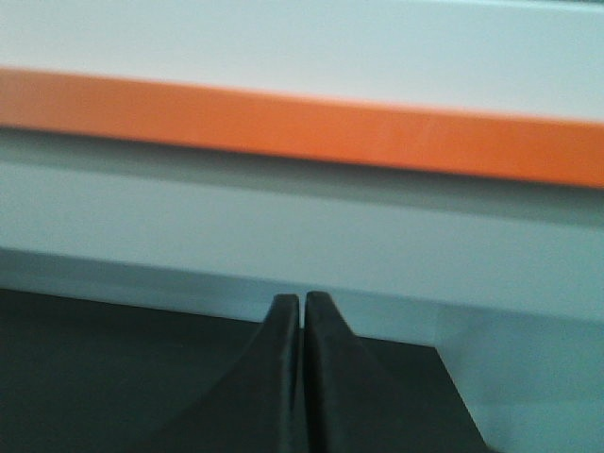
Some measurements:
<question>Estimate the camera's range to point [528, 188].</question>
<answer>From where the picture was taken, point [528, 188] is about 22.3 cm away.</answer>
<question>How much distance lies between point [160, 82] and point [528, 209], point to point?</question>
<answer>The straight-line distance between point [160, 82] and point [528, 209] is 18.1 cm.</answer>
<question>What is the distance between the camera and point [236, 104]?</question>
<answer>The scene depth at point [236, 104] is 20.6 cm.</answer>
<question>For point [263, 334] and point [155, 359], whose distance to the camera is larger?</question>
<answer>Depth comparison of point [263, 334] and point [155, 359]: the farther is point [155, 359].</answer>
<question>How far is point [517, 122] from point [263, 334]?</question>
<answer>Point [517, 122] and point [263, 334] are 15.5 cm apart.</answer>
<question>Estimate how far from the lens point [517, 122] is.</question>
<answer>In camera coordinates, point [517, 122] has a depth of 19.9 cm.</answer>
